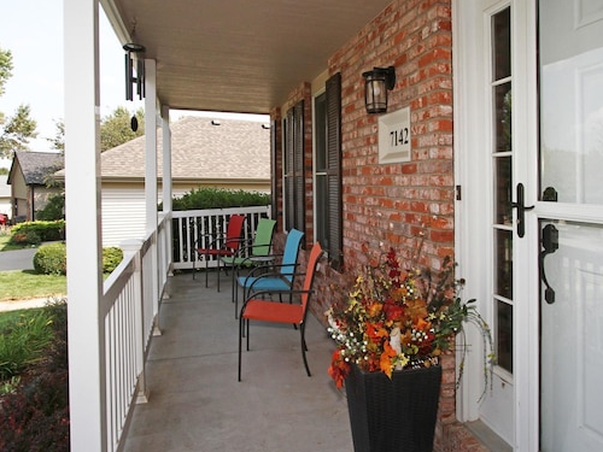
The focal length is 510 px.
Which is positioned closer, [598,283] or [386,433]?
[598,283]

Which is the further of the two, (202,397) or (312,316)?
(312,316)

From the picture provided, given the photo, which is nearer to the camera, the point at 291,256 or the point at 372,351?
the point at 372,351

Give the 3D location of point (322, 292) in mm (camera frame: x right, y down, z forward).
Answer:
(209, 654, 5008)

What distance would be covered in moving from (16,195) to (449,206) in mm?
33417

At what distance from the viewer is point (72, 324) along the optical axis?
1878mm

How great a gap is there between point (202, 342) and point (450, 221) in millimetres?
2679

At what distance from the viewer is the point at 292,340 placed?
4.45 metres

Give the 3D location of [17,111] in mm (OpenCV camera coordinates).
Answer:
(-17952, -7236, 33030)

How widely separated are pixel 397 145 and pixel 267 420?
181 cm

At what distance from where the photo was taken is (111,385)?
7.52 ft

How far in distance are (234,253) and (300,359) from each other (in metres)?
2.52

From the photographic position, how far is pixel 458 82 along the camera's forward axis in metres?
2.51

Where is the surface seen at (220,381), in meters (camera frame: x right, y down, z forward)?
(-0.56, 1.08, 3.55)

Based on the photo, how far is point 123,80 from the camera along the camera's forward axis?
392 cm

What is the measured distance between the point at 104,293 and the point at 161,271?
387 cm

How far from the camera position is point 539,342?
6.25 ft

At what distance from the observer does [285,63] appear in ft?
16.1

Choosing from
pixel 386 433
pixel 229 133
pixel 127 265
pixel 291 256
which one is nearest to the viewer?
pixel 386 433

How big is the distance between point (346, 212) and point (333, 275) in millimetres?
681

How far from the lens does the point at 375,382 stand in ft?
6.88

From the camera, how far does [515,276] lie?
6.56ft

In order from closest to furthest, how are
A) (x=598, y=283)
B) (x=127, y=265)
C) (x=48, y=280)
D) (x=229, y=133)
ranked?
(x=598, y=283) → (x=127, y=265) → (x=48, y=280) → (x=229, y=133)
